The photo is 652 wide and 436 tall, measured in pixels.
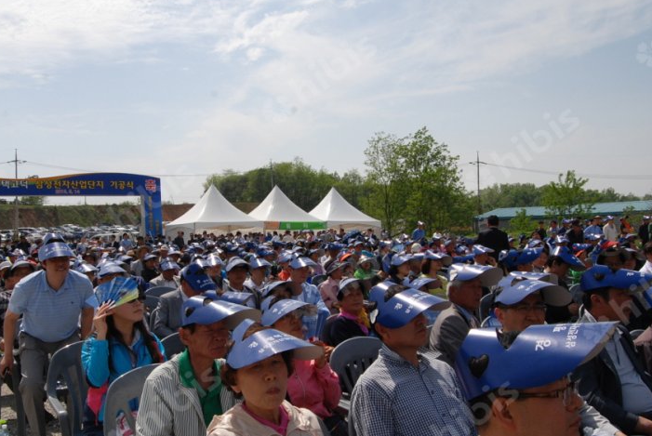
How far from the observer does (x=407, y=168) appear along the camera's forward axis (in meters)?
34.1

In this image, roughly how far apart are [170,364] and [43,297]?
264cm

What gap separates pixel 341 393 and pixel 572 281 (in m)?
6.89

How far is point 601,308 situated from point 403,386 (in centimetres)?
215

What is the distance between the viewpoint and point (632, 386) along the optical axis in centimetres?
377

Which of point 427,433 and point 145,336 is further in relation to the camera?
point 145,336

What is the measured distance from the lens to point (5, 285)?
628 cm

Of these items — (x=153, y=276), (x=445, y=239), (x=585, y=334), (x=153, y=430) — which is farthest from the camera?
(x=445, y=239)

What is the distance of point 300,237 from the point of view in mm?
26204

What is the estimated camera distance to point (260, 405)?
2.29 meters

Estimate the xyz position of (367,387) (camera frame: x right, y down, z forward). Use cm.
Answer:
(21, 87, 288)

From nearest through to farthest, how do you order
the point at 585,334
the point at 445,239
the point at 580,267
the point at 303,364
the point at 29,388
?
the point at 585,334
the point at 303,364
the point at 29,388
the point at 580,267
the point at 445,239

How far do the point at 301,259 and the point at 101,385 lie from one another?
157 inches

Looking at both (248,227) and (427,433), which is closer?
(427,433)

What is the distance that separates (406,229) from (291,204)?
7.42 m

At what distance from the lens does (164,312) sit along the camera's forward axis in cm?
631

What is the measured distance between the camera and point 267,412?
2323 mm

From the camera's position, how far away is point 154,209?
31791 millimetres

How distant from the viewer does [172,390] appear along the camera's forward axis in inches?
108

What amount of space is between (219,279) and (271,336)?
646cm

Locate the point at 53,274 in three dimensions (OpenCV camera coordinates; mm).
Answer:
(-2464, 514, 4880)

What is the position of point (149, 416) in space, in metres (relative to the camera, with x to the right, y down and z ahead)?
(-0.87, 0.99, 2.69)

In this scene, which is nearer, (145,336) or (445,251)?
(145,336)
